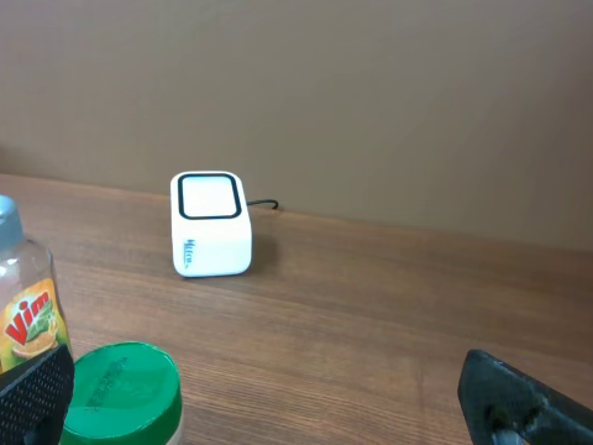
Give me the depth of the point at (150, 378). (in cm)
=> 21.5 cm from the camera.
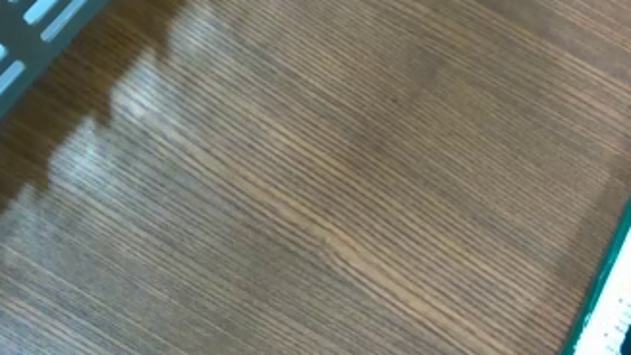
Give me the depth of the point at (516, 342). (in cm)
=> 26.3 cm from the camera.
